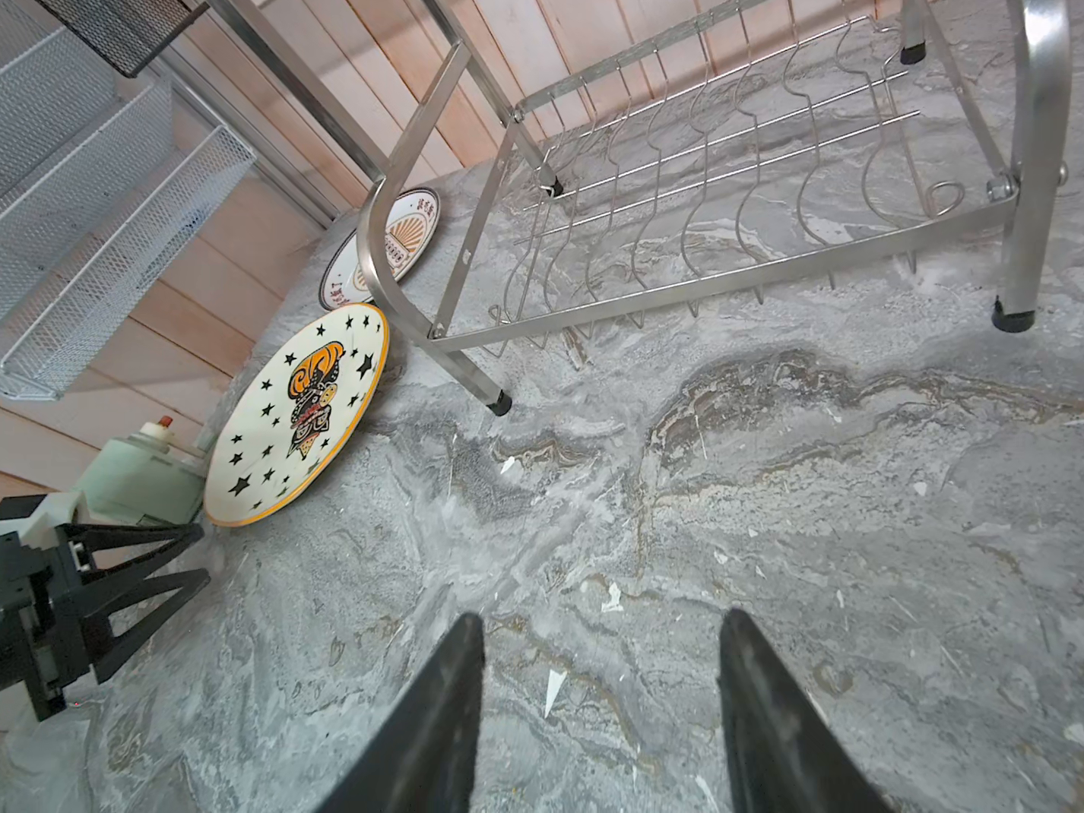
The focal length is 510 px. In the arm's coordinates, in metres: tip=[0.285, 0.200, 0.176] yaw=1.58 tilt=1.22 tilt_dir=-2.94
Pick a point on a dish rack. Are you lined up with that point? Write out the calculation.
Dish rack: at (1042, 99)
Where the gripper would land if lowered vertically: (786, 728)
Gap right in the picture ≈ 0.145 m
Gap up in the picture ≈ 0.144 m
Picture right, in the arm's axes = (cos(yaw), sin(yaw)) = (cos(1.58), sin(1.58)) = (-0.009, 1.000)
Picture up, in the arm's axes = (-sin(yaw), cos(yaw)) = (-1.000, -0.009)
Move = gap right * picture right + gap up * picture up = 0.145 * (-0.009, 1.000) + 0.144 * (-1.000, -0.009) = (-0.145, 0.144) m
Target = tip + move = (0.285, 0.200) + (-0.145, 0.144) = (0.140, 0.344) m
Length of the move = sqrt((-0.145)^2 + 0.144^2) = 0.204 m
Lined up (within 0.02 m)? 0.204 >= 0.02, so no
